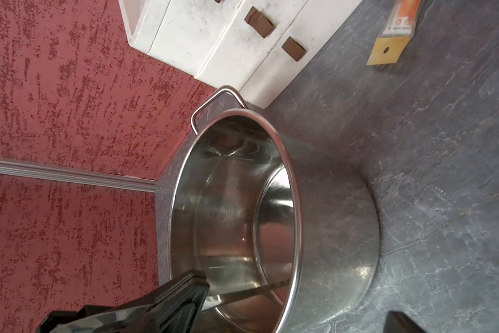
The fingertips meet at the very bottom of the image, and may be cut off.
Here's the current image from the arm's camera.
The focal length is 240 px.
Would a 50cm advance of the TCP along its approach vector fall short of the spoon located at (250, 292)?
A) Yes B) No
B)
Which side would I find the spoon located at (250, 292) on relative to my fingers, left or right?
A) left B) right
A)
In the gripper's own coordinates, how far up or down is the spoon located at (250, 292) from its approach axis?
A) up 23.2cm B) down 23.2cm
B)
